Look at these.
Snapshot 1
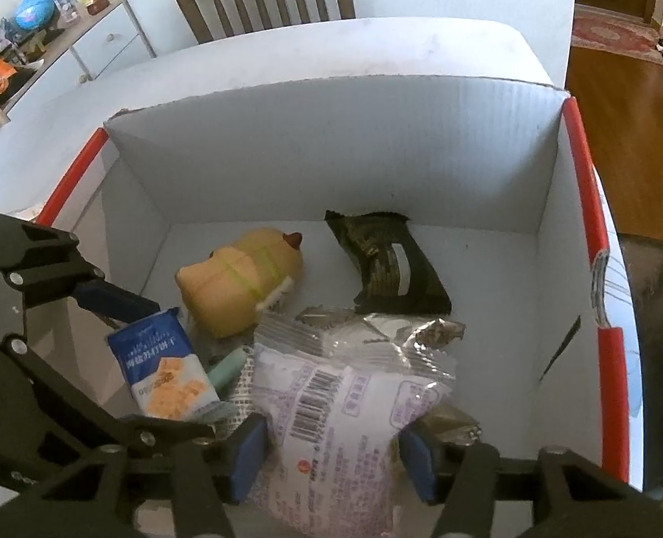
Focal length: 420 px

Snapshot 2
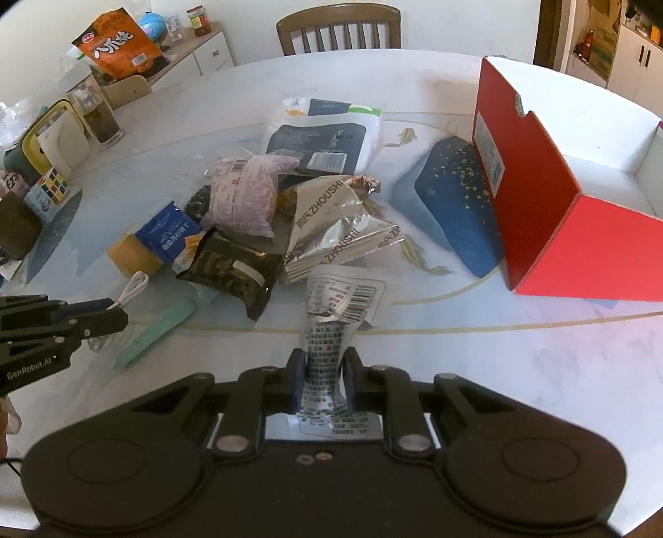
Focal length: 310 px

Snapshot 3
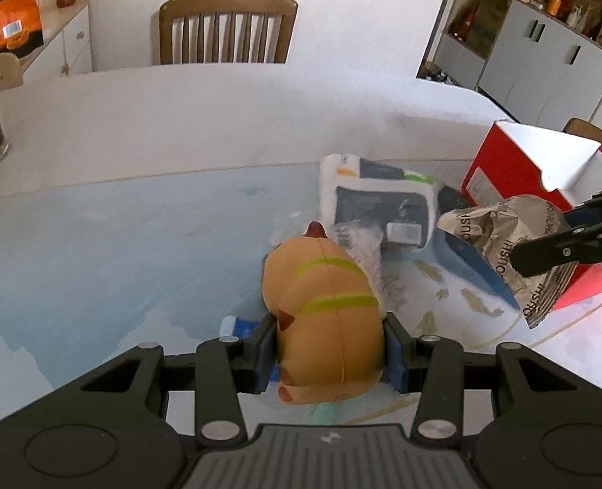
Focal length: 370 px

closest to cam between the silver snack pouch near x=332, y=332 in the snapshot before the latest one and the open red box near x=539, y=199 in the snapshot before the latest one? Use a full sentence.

Measured from the camera, the closer of the silver snack pouch near x=332, y=332 in the snapshot before the latest one and the open red box near x=539, y=199 in the snapshot before the latest one is the silver snack pouch.

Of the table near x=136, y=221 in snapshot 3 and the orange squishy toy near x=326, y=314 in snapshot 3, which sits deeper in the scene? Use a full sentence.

Between the table near x=136, y=221 in snapshot 3 and the orange squishy toy near x=326, y=314 in snapshot 3, the one lying at greater depth is the table.

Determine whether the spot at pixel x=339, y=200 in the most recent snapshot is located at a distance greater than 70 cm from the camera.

No.

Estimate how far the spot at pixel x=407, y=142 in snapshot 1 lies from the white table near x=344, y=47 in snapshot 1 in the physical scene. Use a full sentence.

The straight-line distance between the white table near x=344, y=47 in snapshot 1 and the spot at pixel x=407, y=142 in snapshot 1 is 29.3 cm.

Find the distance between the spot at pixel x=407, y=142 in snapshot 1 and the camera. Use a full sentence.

The spot at pixel x=407, y=142 in snapshot 1 lies at roughly 21.8 cm from the camera.

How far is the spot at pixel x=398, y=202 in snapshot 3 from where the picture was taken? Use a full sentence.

In camera coordinates, the spot at pixel x=398, y=202 in snapshot 3 has a depth of 34.0 cm.

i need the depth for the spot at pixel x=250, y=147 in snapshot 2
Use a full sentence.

The z-distance from the camera to the spot at pixel x=250, y=147 in snapshot 2 is 34.7 cm.

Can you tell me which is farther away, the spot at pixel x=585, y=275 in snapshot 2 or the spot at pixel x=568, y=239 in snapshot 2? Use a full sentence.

Checking the spot at pixel x=585, y=275 in snapshot 2 against the spot at pixel x=568, y=239 in snapshot 2, the farther from the camera turns out to be the spot at pixel x=585, y=275 in snapshot 2.

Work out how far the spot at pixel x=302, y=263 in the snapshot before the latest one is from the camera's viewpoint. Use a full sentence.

The distance between the lens and the spot at pixel x=302, y=263 in the snapshot before the latest one is 22.1 cm.

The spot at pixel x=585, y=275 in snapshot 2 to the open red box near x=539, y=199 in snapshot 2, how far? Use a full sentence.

The spot at pixel x=585, y=275 in snapshot 2 and the open red box near x=539, y=199 in snapshot 2 sit about 7.1 cm from each other.

